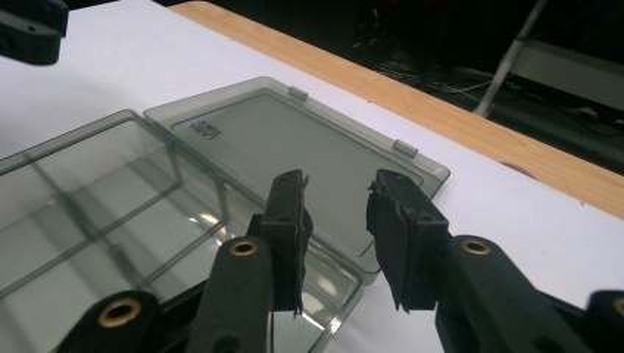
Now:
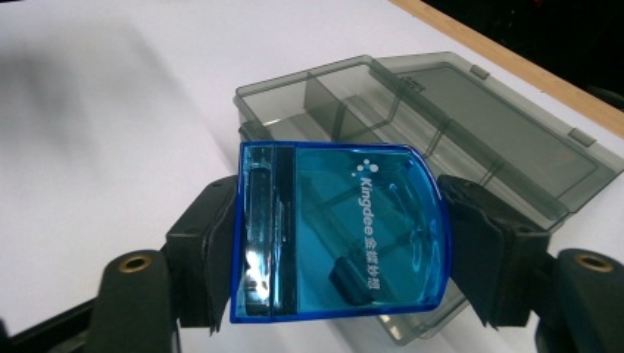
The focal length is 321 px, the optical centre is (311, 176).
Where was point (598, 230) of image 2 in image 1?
hidden
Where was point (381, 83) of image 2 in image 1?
[160, 139]
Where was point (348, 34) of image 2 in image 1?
[147, 75]
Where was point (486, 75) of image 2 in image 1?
[304, 96]
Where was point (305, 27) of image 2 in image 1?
[90, 75]
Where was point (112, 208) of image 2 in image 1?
out of view
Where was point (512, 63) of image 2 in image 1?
[346, 73]
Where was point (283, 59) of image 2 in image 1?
[46, 126]
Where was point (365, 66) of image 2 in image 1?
[132, 123]
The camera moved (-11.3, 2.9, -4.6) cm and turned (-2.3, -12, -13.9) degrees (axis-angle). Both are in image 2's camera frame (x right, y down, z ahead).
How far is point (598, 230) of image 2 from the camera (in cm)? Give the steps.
Same point in image 1: hidden, so can't triangulate
Depth by eye ≈ 23.8 cm
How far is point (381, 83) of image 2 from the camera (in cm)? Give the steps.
Same point in image 1: (160, 139)
Lens distortion: small
Corrected for the turn = (160, 139) rotated by (2.3, 12, 13.9) degrees = (248, 104)
Parallax in x = 248 - 381 = -133 px
Pixels from centre = 248 - 311 = -63 px
Depth = (focal length * move right - pixels from centre * move ahead) / parallax = (321 * (-11.3) - (-63) * (-4.6)) / (-133) = (-3627.3 - 289.8) / (-133) = -3917.1 / (-133) = 29.5 cm
